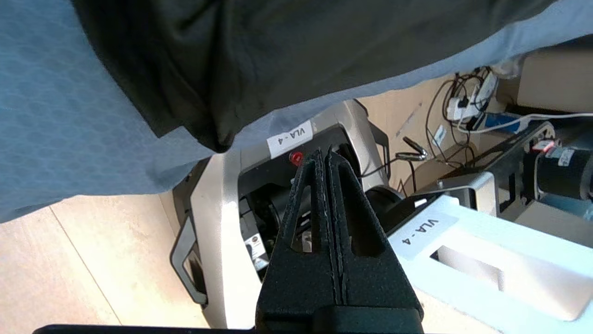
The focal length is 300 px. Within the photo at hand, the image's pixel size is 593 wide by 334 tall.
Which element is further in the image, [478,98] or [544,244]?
[478,98]

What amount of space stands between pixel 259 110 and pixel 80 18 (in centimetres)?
7.4

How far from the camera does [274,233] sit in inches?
28.30

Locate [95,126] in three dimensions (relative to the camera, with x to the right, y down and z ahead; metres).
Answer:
(-0.092, -0.021, 0.138)

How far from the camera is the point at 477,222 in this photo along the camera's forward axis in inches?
14.82

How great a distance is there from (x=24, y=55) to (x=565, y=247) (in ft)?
1.451

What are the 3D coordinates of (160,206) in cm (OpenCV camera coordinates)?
(-33.4, 8.7, 74.4)

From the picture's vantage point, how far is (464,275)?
0.313m

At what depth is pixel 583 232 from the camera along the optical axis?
808 mm

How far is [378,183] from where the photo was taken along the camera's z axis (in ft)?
2.529

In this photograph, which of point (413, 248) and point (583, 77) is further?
point (583, 77)

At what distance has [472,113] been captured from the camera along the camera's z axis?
1334 millimetres

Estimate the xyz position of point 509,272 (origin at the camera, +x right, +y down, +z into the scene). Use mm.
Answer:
(244, 116, 339)

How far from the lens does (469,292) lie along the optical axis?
0.294m

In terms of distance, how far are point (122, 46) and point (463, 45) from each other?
0.242 metres

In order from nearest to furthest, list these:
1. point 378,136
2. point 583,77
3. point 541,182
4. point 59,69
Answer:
point 59,69 → point 541,182 → point 378,136 → point 583,77

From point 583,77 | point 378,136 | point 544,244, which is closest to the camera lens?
point 544,244

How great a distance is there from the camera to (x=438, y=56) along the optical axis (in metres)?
0.232

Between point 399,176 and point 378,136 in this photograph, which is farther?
point 399,176

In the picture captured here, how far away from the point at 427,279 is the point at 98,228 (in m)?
0.689

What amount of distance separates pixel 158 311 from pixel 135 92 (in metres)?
0.886

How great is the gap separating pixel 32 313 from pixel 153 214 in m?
0.318

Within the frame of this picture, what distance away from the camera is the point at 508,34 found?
0.312 metres
